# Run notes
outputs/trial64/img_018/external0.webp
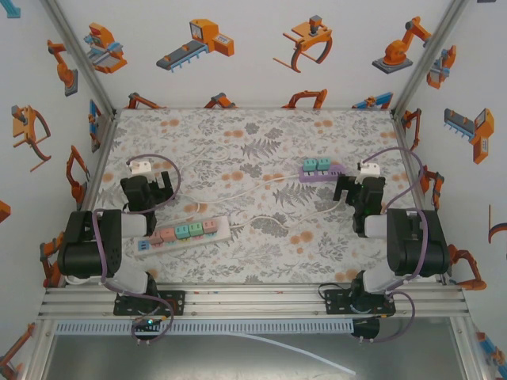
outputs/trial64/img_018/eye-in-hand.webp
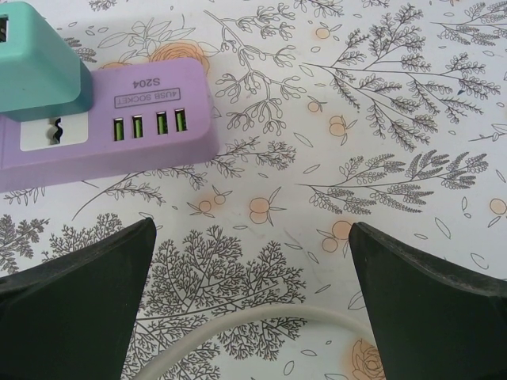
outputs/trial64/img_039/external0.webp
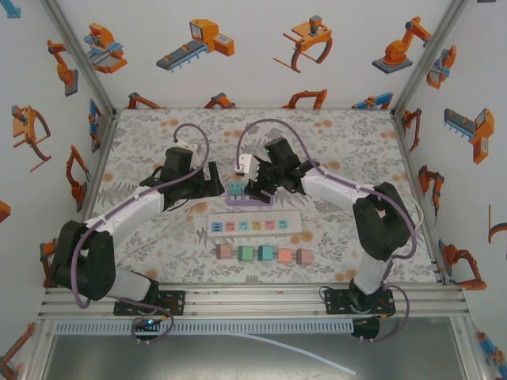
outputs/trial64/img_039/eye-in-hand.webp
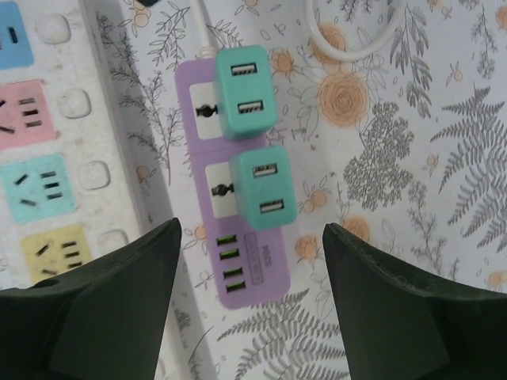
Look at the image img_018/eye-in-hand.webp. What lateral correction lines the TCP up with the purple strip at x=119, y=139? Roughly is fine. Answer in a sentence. I'd say 7 cm to the left.
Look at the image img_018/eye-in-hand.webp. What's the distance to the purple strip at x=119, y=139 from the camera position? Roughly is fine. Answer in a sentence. The depth is 15 cm.
